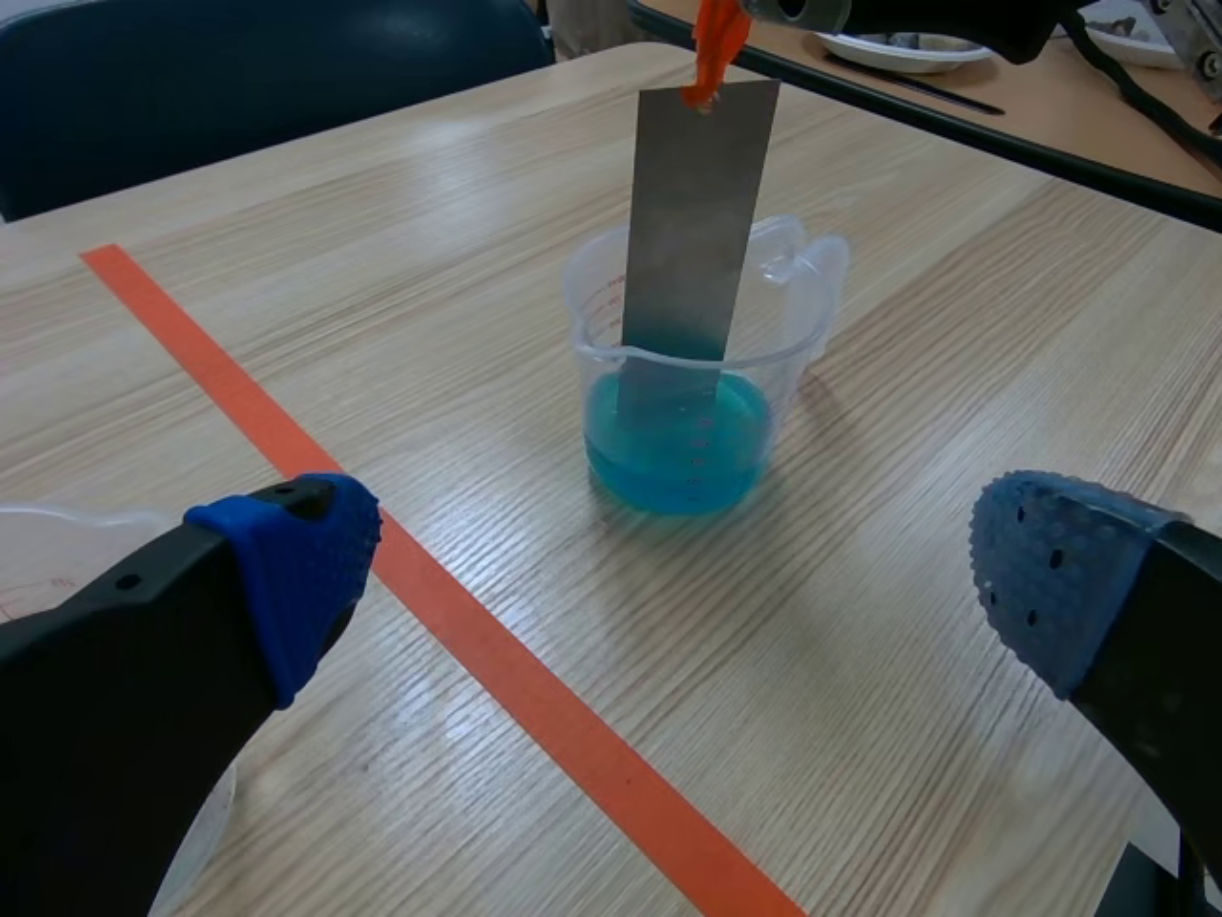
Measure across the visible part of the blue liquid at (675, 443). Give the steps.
Physical size ≈ 6.9 cm
Opposite edges: (587, 443), (766, 443)
Size in pixels = 766 - 587 = 179 px
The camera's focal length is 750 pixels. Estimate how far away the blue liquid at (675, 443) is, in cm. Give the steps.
Distance from the camera = focal length × physical size / size in pixels = 750 × 6.9 / 179 = 28.9 cm
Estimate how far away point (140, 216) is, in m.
0.447
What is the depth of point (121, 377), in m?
0.345
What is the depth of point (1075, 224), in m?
0.492
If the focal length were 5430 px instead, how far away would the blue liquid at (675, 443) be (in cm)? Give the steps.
Distance from the camera = focal length × physical size / size in pixels = 5430 × 6.9 / 179 = 209.3 cm
